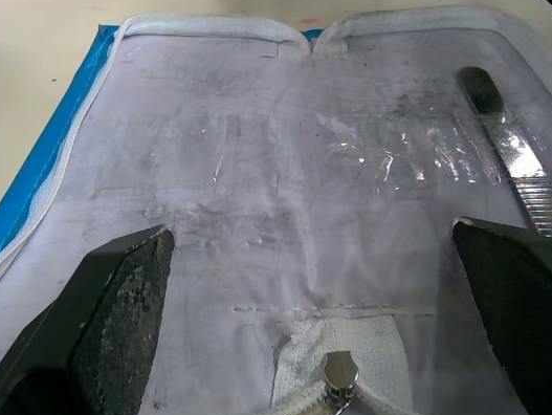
Input: From where the camera is, is the spot at (468,402) the more distant one compared to the spot at (160,192)? Return a boolean.
Output: false
Input: Depth estimate for the spot at (545,57), please. Report lengths in inches. A rough figure will do.
Output: 6 inches
Input: What is the distance between the camera and the spot at (508,213)? Report lengths in inches. A rough figure will do.
Output: 4 inches
